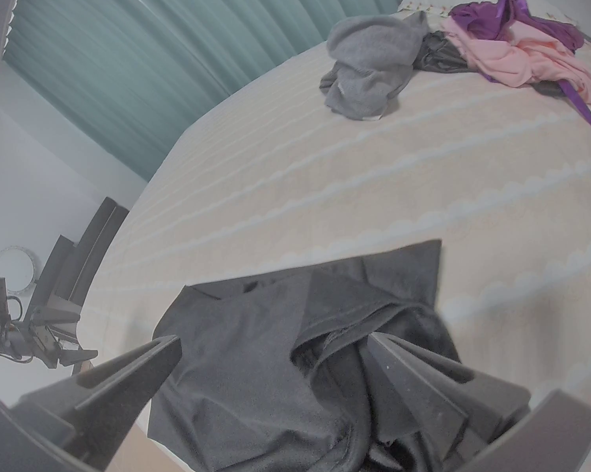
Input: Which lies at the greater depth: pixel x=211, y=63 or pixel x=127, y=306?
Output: Pixel x=211, y=63.
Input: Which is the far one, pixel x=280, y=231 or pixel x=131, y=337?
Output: Pixel x=131, y=337.
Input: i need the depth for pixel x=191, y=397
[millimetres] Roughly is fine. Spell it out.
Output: One hundred fifty-five millimetres.
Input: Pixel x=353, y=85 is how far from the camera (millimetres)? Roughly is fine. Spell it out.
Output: Two hundred forty-one millimetres.
